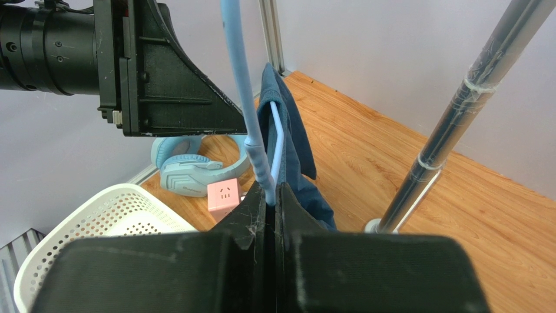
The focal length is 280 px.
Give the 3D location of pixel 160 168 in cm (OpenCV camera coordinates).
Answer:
(-23.1, 2.6, 56.6)

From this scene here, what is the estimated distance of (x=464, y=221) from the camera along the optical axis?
0.491 m

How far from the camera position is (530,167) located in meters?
0.487

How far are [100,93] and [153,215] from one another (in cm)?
44.2

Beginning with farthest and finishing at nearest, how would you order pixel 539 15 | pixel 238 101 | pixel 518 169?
pixel 238 101, pixel 518 169, pixel 539 15

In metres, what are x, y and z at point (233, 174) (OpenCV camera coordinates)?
(-0.082, 0.037, 0.560)

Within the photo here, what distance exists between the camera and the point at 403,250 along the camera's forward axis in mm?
33

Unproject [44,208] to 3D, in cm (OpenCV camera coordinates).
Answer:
(-49.3, 11.4, 59.4)

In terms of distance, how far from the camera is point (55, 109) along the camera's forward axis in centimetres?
50.9

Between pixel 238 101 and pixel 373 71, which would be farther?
pixel 238 101

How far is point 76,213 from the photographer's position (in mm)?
506

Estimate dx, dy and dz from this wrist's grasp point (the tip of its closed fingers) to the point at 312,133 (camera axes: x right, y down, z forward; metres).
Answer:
(0.090, -0.068, 0.511)

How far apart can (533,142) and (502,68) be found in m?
0.393

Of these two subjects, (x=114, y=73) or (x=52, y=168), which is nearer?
(x=114, y=73)

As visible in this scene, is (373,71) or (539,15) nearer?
(539,15)

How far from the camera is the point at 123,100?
173mm

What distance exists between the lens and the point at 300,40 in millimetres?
722

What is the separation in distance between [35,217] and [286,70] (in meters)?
0.713

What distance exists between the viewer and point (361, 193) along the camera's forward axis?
551mm

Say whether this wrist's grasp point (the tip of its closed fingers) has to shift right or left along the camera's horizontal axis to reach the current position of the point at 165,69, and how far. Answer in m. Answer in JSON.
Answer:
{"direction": "left", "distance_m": 0.070}

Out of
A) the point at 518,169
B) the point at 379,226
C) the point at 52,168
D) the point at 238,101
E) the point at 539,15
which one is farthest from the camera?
the point at 238,101

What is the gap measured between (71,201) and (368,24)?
739 mm

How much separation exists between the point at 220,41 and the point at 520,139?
0.636m

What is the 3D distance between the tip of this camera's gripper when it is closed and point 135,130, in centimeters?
9.9

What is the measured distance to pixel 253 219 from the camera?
9.2cm

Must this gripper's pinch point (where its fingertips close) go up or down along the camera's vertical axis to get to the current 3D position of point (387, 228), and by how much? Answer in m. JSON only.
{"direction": "down", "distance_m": 0.094}

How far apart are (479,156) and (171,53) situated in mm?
600
